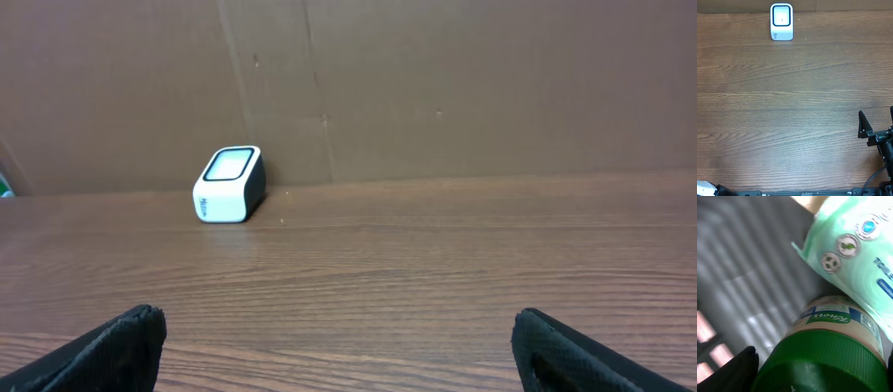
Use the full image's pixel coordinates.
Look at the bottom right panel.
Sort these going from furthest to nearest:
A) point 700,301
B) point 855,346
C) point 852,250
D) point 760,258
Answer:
point 700,301
point 760,258
point 852,250
point 855,346

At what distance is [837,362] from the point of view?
64 mm

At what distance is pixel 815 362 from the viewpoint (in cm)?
6.4

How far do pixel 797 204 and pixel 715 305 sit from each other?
0.368 feet

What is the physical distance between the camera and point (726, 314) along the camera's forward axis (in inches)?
6.72

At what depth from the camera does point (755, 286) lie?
0.154 metres

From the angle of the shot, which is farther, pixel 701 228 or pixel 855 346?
pixel 701 228

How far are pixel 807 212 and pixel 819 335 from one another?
3.50 inches

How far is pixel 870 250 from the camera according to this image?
0.117 meters

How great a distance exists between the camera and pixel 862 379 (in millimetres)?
60

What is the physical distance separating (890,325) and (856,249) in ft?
0.218

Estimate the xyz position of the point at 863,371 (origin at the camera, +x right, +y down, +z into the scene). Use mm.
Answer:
(26, 29, 63)

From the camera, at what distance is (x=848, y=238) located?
0.389ft

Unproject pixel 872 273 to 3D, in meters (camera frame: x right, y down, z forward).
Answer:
(0.056, -0.015, 0.122)

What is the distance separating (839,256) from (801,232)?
1.30 inches

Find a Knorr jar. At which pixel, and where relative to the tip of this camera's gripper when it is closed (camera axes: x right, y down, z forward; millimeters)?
(836,322), offset (12, -20, -8)

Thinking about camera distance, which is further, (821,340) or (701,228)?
(701,228)

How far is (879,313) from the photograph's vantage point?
0.132 m
